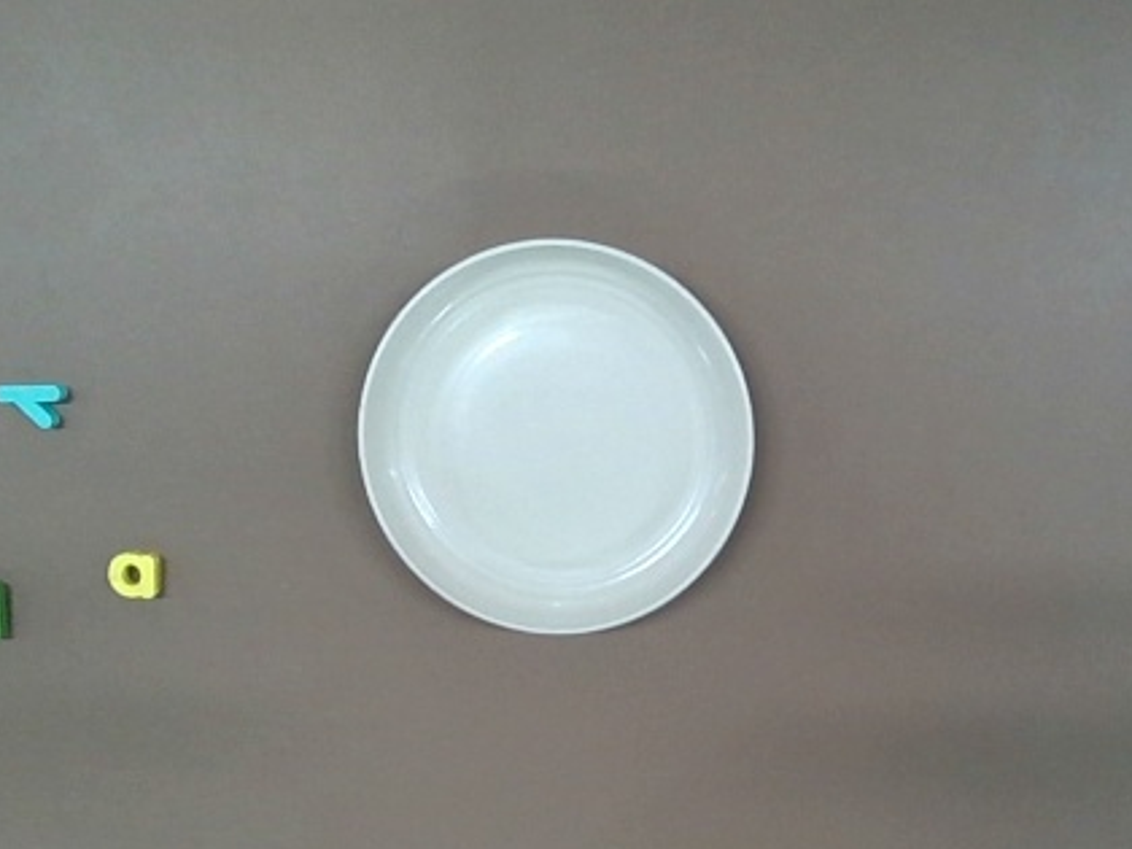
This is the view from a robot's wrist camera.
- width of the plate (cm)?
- 19.8cm
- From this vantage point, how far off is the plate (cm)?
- 54.0cm
